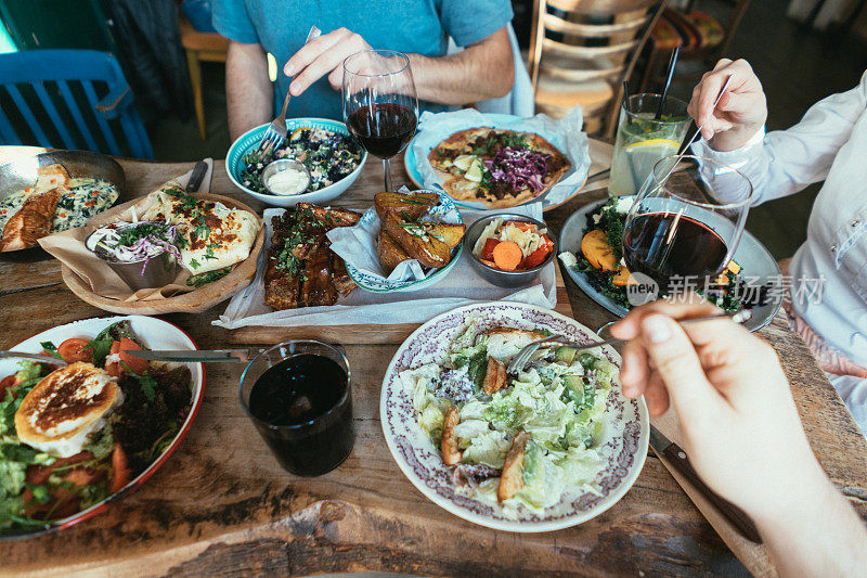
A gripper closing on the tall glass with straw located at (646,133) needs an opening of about 8.4cm.
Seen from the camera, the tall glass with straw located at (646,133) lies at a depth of 67.8cm.
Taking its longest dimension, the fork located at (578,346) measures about 22.5cm.
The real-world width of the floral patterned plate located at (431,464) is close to 22.5cm.
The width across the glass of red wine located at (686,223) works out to 9.6cm.
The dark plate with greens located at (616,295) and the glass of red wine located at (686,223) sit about 12.7cm from each other.
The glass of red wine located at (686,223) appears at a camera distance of 45.7cm.
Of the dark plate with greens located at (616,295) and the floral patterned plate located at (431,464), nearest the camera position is the floral patterned plate.
